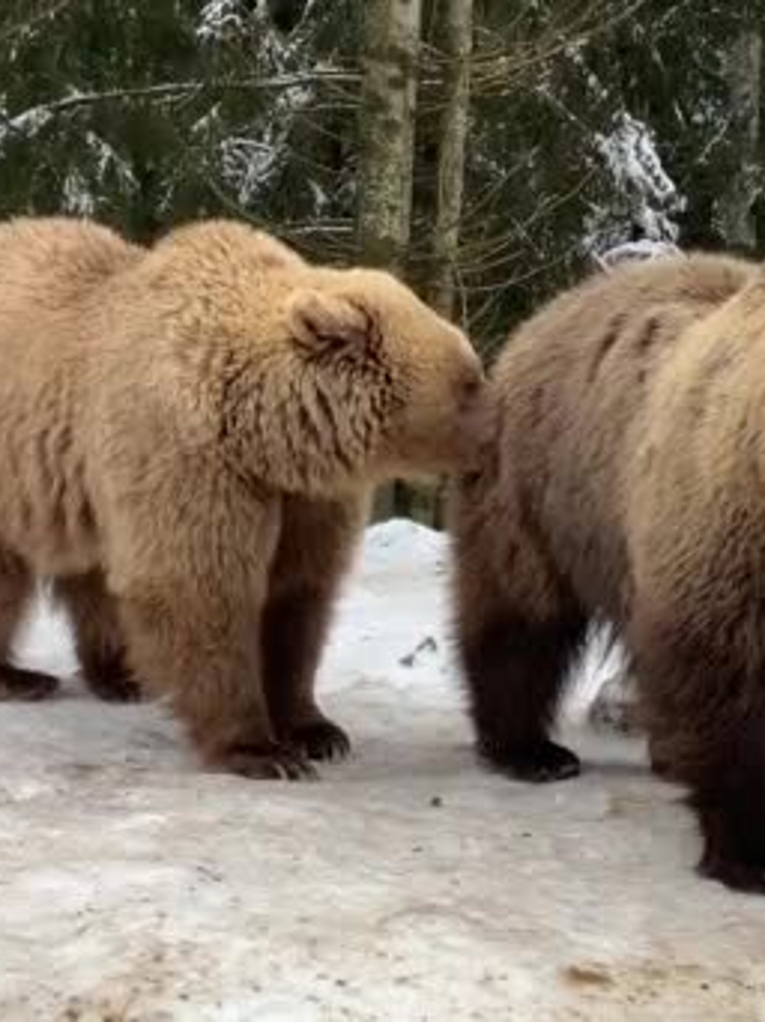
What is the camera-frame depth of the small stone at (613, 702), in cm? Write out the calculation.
Edge pixels: (617, 670), (617, 734)
Physical size across the view ≈ 20.3 cm
Apparent size = 734 - 670 = 64 px
Focal length ≈ 1970 px
Distance = focal length * physical size / apparent size = 1970 * 20.3 / 64 = 624.9 cm
